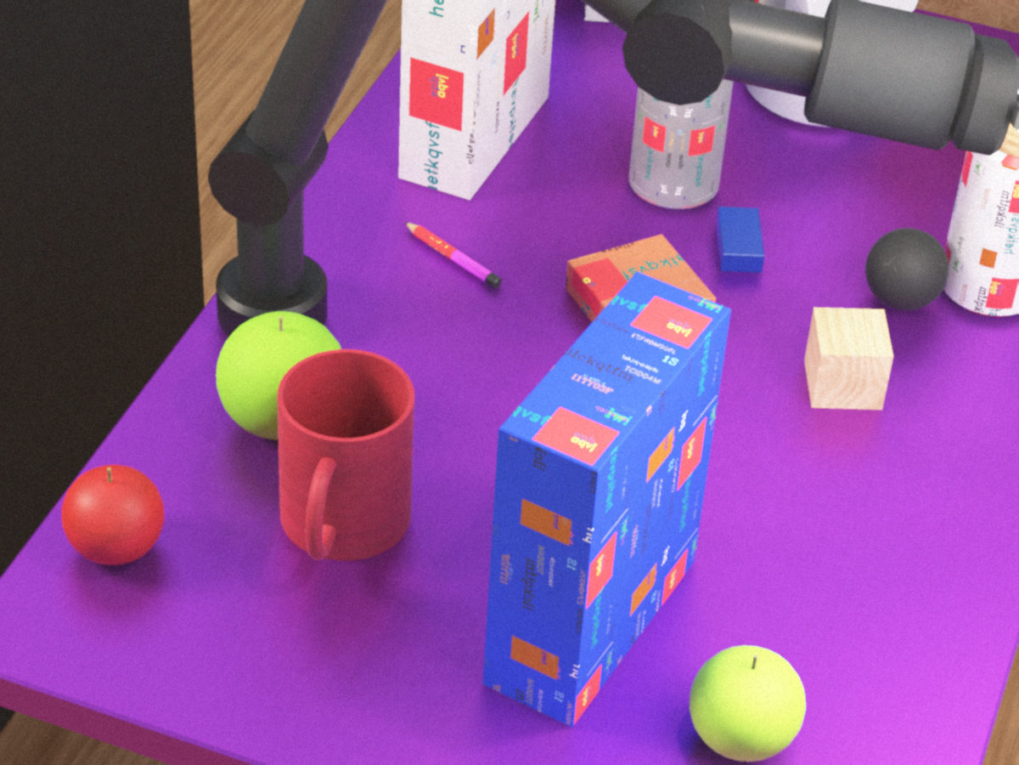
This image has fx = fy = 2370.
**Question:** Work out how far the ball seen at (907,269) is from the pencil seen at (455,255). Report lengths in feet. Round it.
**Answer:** 1 foot

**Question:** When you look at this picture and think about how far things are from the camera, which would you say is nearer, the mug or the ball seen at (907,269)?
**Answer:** the mug

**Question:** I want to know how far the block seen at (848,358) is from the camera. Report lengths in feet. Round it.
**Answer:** 5 feet

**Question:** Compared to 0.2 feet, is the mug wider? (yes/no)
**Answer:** yes

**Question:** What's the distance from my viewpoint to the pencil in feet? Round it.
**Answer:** 5 feet

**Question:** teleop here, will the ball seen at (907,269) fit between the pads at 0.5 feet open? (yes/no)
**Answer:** yes

